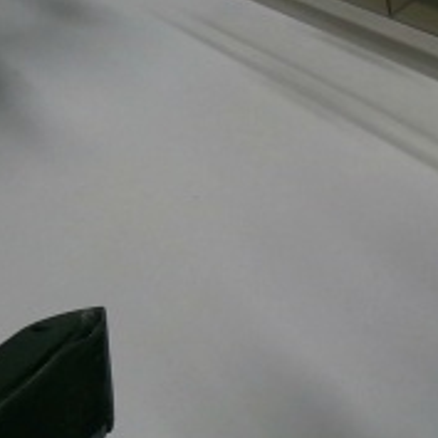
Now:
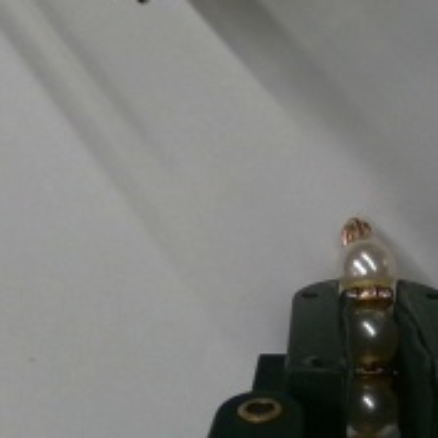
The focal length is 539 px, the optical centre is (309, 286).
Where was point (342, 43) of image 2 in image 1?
out of view
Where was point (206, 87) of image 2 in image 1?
out of view
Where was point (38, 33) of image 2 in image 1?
[434, 150]
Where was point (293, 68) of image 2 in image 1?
out of view
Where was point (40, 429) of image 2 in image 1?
out of view
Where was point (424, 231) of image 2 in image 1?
out of view
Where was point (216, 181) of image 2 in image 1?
out of view
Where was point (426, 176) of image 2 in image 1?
out of view
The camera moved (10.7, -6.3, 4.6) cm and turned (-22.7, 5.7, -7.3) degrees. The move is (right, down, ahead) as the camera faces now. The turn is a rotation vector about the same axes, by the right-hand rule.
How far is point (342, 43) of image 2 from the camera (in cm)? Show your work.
In image 1: out of view, so can't triangulate
Depth ≈ 12.5 cm
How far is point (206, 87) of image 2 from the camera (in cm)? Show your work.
In image 1: out of view, so can't triangulate
Depth ≈ 12.5 cm
